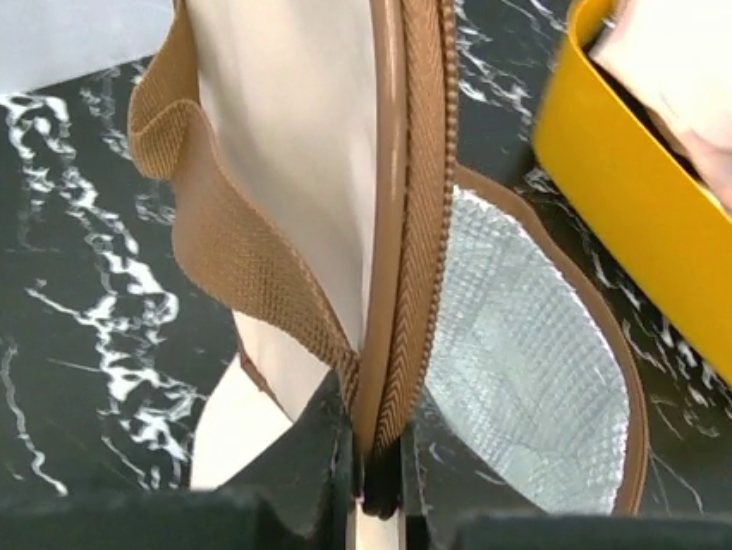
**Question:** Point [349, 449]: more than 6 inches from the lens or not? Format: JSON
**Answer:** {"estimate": false}

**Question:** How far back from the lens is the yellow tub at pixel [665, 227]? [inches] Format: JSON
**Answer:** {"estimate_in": 15.9}

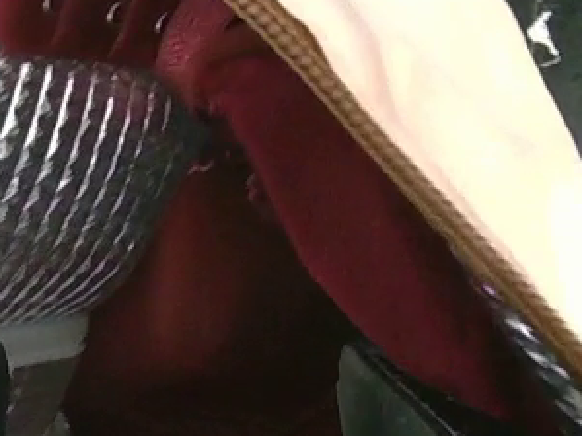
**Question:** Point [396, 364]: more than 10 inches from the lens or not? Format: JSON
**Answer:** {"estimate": false}

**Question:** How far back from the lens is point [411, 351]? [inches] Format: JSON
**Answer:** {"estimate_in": 4.8}

